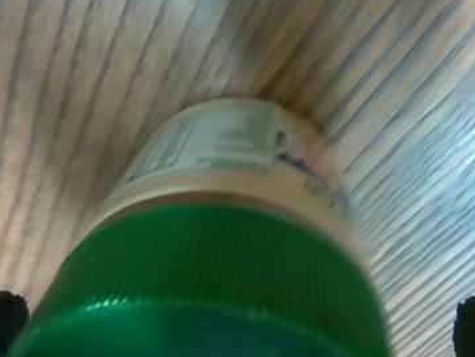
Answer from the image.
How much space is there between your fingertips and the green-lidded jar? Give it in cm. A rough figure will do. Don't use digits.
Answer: four centimetres
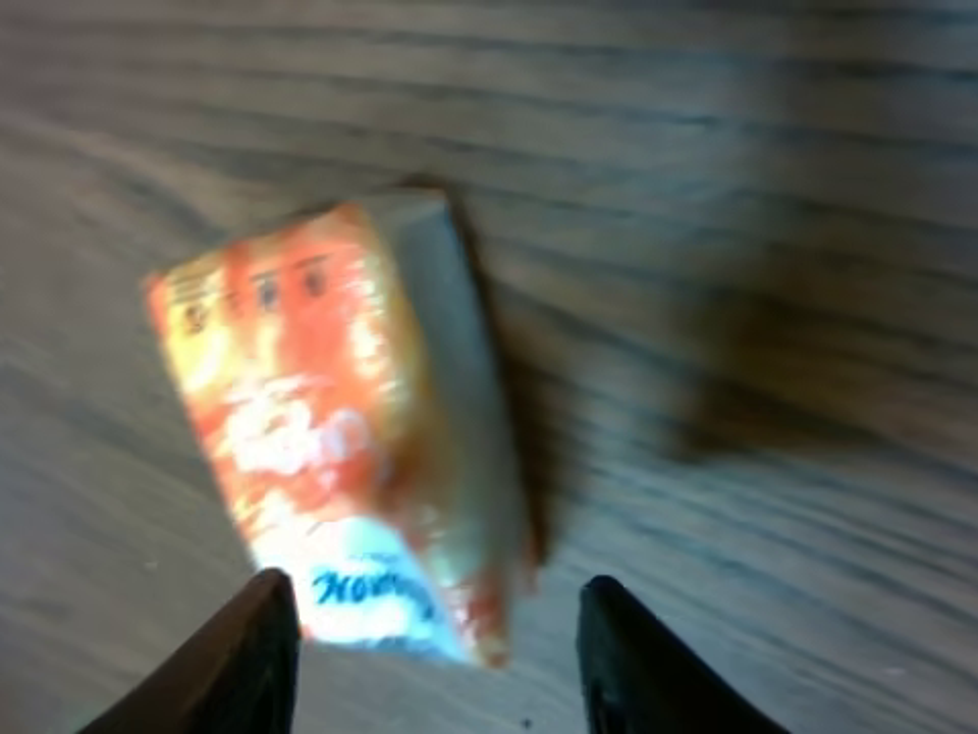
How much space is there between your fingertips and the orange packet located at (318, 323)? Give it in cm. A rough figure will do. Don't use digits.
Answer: four centimetres
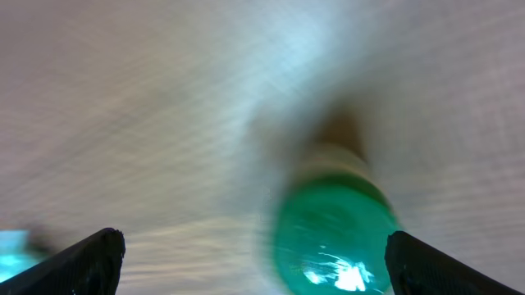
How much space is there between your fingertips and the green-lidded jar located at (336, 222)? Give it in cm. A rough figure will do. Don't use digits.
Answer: four centimetres
